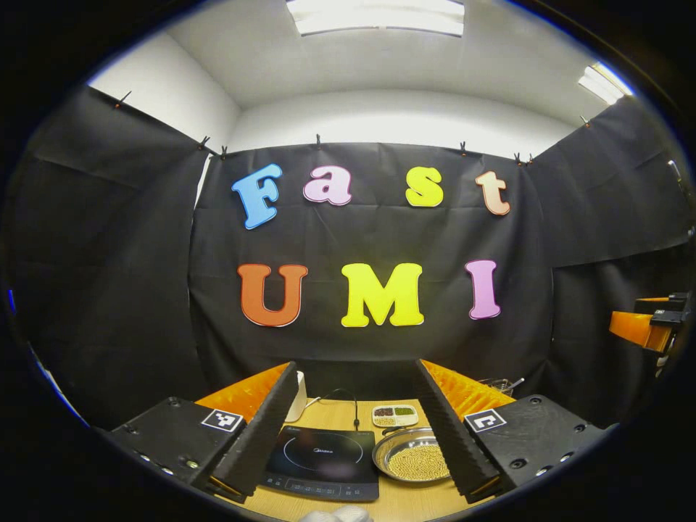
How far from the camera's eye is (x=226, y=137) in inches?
60.12

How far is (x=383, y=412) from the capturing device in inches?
25.23

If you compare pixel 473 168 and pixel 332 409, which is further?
pixel 473 168

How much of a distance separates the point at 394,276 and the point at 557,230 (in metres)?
0.858

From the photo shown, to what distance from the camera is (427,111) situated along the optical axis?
4.505ft

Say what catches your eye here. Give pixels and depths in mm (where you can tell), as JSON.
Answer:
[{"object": "pot", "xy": [415, 460]}, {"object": "black induction cooktop", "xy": [323, 463]}, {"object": "wooden table", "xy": [335, 415], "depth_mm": 643}]

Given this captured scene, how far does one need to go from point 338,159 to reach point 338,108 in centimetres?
99.3

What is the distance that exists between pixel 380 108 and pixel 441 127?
0.528 meters

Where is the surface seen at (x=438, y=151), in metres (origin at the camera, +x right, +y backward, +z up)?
(0.465, -1.019, 0.655)

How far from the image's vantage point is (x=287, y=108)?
157.8 cm

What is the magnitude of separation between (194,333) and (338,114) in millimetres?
1907

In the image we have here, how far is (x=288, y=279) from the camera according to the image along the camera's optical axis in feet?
3.111

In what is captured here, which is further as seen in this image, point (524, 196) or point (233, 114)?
point (233, 114)

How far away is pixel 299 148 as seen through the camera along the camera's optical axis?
1.041 m

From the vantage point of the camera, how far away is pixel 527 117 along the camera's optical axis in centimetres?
114.5

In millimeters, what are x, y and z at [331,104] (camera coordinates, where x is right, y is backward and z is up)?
(-163, -1533, 1491)

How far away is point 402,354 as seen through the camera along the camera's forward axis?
2.855 feet

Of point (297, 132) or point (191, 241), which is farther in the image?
point (297, 132)
